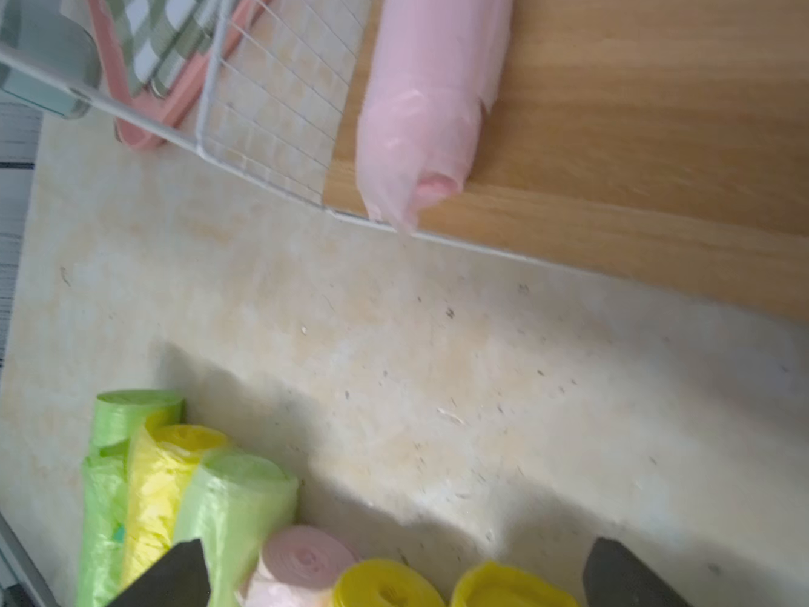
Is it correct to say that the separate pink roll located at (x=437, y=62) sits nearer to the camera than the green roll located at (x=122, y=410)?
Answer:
yes
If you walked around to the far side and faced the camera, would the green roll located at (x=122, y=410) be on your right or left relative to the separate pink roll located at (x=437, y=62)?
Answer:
right
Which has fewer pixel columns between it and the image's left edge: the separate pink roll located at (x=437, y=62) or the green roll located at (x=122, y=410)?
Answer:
the green roll
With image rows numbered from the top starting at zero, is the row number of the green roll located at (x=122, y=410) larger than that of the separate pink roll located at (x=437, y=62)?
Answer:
yes
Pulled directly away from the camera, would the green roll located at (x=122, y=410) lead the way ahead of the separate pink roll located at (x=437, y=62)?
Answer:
yes
